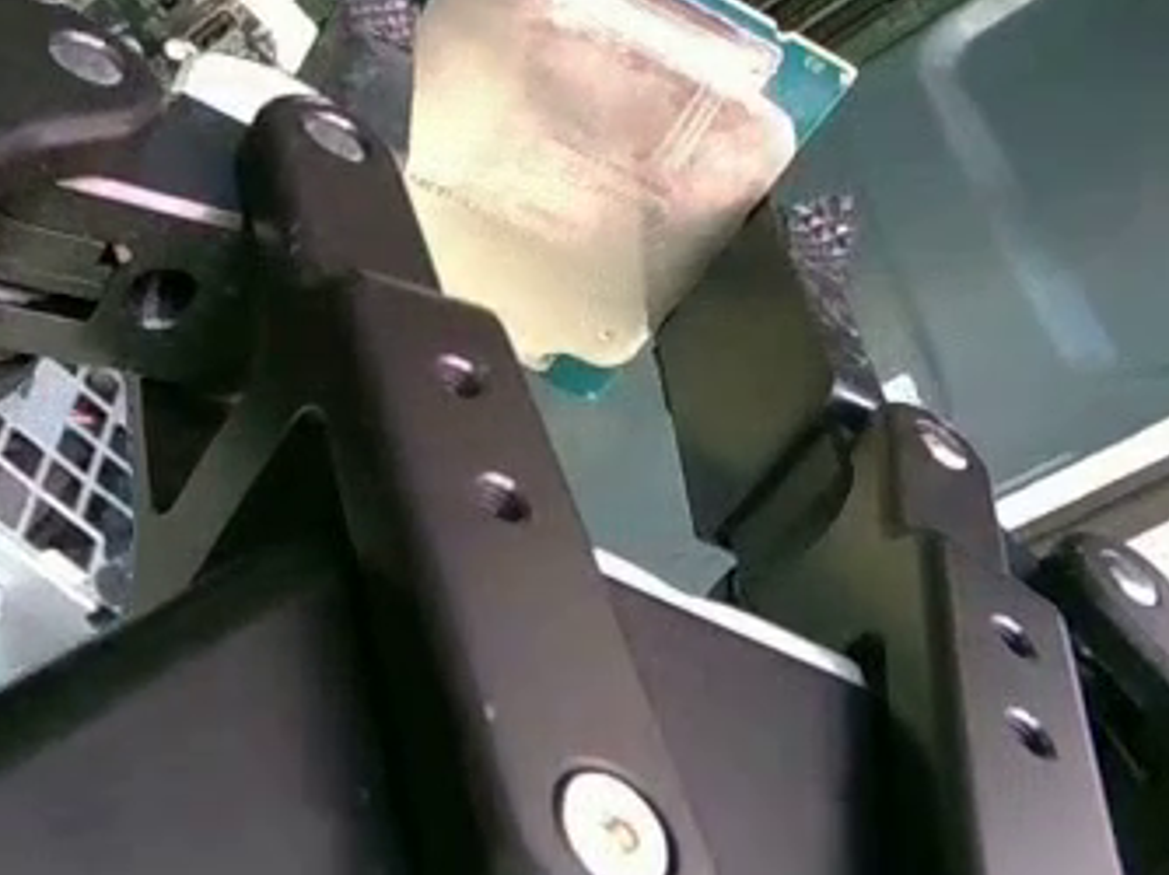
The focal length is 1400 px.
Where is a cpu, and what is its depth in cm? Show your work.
Pixel: (596, 152)
Endpoints: (414, 55), (729, 237)
Apparent size = √((729 − 414)² + (237 − 55)²) = 364 px
Real size ≈ 4.0 cm
Depth = focal length × real size / apparent size = 1400 × 4.0 / 364 = 15.4 cm
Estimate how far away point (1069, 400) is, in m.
0.224
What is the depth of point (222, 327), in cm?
10.7
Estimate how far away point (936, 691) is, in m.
0.086
